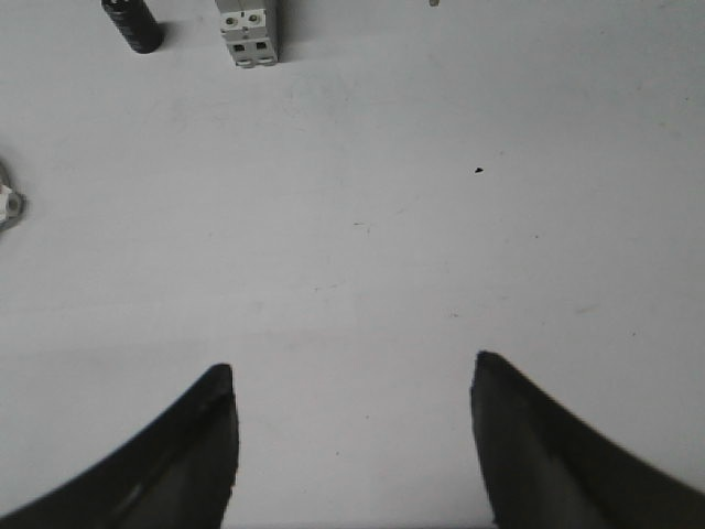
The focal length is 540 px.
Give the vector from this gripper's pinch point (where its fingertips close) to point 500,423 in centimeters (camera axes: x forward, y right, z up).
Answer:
(-2.0, 2.4, 0.2)

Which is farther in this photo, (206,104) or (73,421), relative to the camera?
(206,104)

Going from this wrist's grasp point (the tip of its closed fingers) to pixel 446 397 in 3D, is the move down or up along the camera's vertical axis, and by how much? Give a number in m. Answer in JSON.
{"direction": "down", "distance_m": 0.059}

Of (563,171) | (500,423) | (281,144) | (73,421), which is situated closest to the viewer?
(500,423)

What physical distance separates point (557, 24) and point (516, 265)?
0.21 m

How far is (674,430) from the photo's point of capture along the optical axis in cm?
32.3

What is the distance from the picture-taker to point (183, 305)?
380mm

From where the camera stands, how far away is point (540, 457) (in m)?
0.08

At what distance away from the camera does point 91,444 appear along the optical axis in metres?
0.35

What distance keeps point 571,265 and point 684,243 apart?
75 millimetres

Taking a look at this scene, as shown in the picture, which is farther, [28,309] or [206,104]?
[206,104]

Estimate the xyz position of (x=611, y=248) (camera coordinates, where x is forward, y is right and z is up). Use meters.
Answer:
(0.366, 0.176, 0.002)

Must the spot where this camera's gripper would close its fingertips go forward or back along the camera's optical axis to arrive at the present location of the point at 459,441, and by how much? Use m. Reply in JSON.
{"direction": "forward", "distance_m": 0.216}

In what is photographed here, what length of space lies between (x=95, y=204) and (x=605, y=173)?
1.231ft

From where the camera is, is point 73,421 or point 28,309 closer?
point 73,421

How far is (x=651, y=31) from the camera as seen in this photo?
1.389ft

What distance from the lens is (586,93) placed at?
1.343 feet

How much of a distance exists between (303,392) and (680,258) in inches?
10.31

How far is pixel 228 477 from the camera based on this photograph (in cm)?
10.2

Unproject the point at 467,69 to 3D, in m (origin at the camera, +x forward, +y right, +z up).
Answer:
(0.426, 0.093, 0.142)

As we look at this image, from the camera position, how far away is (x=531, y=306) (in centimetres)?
35.7

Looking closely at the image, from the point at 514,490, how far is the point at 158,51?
465 mm

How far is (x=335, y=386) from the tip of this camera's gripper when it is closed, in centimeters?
24.1

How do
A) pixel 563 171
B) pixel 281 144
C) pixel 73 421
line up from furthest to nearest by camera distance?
pixel 281 144
pixel 563 171
pixel 73 421

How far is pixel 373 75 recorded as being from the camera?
0.43 meters

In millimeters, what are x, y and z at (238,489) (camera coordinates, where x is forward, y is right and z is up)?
(334, -68, -146)

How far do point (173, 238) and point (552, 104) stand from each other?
0.30 meters
